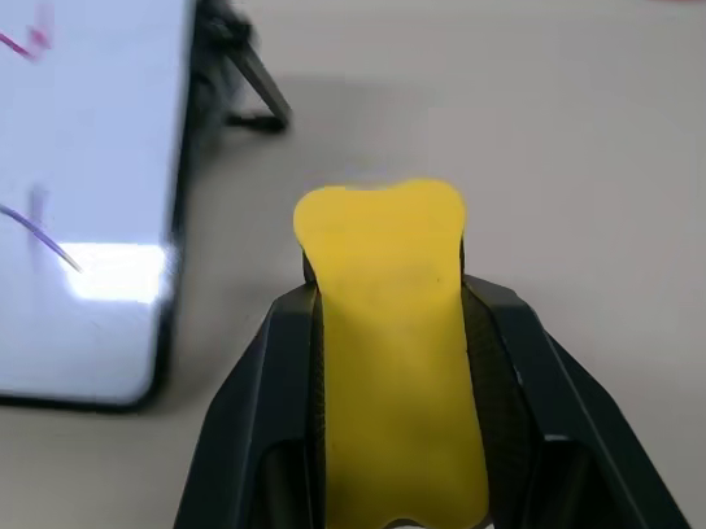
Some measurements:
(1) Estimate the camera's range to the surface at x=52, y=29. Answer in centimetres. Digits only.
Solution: 17.9
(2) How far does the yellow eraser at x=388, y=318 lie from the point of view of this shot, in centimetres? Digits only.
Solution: 9.0
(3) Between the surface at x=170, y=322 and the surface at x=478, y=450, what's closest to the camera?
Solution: surface at x=478, y=450
